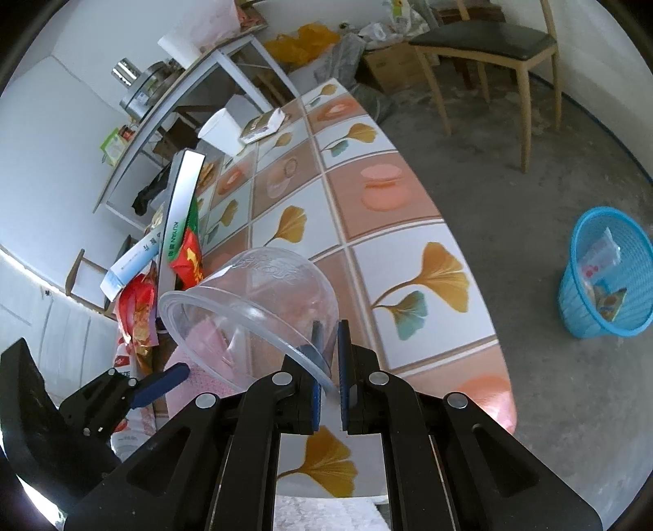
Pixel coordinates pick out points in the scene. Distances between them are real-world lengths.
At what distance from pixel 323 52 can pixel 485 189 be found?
50.76 inches

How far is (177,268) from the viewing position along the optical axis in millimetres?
220

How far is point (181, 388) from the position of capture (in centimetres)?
16.5

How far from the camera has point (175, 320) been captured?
96 millimetres

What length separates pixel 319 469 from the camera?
0.115 m

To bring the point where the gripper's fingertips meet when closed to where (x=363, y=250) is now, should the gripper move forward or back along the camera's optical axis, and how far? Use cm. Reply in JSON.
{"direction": "forward", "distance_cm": 4.5}

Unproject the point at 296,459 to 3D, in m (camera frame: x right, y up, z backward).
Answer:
(-0.022, -0.119, -0.124)

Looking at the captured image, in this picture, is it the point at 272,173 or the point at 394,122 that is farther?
the point at 394,122

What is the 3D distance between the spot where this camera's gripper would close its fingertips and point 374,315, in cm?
3.2

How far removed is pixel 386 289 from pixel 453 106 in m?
1.123

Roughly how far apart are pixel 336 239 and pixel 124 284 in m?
0.254

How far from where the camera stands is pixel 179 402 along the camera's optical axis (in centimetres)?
16.2

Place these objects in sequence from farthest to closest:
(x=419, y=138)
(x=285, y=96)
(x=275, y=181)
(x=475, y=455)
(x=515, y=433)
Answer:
(x=285, y=96), (x=419, y=138), (x=515, y=433), (x=275, y=181), (x=475, y=455)

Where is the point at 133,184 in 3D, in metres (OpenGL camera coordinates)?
(-1.506, 0.642, -1.392)

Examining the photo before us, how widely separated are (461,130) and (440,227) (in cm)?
88.7

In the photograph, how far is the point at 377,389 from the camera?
67 millimetres

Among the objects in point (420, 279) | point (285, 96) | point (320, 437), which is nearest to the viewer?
point (320, 437)

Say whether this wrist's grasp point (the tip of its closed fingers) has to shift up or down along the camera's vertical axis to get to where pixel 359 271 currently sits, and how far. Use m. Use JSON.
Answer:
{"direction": "up", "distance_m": 0.035}

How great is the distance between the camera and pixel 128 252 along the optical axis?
239 mm

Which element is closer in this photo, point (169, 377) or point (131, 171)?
point (169, 377)

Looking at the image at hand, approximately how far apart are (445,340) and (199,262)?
244mm

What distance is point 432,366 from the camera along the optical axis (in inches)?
4.81

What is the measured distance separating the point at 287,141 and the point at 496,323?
1.870 feet

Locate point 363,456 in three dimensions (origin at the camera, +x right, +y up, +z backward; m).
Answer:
(0.017, -0.102, -0.109)

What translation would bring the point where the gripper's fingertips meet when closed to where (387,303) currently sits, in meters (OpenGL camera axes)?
(0.032, 0.016, -0.020)

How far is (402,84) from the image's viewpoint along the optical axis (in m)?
1.049

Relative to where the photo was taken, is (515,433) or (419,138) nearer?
(515,433)
